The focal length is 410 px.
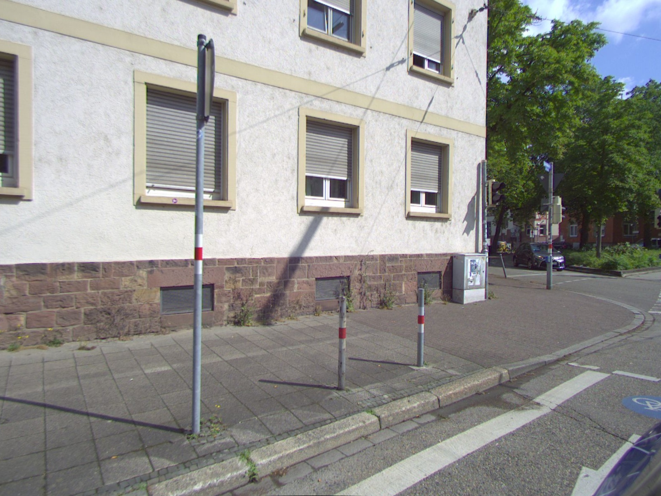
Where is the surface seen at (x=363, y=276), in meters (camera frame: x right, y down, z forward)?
(0.64, 0.54, 8.04)

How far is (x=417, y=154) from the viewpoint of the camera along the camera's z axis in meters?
9.13

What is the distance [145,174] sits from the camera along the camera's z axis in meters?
5.72

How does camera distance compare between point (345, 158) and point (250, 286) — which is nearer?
point (250, 286)

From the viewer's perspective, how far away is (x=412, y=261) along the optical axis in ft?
29.0

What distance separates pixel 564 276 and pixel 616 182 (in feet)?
29.0

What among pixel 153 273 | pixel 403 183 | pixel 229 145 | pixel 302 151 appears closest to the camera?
pixel 153 273

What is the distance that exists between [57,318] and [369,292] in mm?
5222

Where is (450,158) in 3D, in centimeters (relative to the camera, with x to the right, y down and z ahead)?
(275, -199, 955)

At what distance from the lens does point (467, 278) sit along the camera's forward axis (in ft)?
30.8

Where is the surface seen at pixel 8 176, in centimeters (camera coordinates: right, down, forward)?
(-402, -86, 497)

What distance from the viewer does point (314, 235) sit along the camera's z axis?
7416 millimetres

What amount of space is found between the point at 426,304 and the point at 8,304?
281 inches

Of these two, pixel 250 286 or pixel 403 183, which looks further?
pixel 403 183

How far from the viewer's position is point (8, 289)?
477 cm

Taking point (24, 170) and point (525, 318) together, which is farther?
point (525, 318)

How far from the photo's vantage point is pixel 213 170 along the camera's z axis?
6445 mm

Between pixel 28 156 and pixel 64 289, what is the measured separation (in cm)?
166

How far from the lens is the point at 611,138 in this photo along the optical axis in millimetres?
24100

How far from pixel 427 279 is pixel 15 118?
7.71 m

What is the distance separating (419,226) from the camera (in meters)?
9.01

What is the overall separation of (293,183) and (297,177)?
0.47 feet

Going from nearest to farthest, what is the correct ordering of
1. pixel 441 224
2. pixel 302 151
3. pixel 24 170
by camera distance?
pixel 24 170 → pixel 302 151 → pixel 441 224
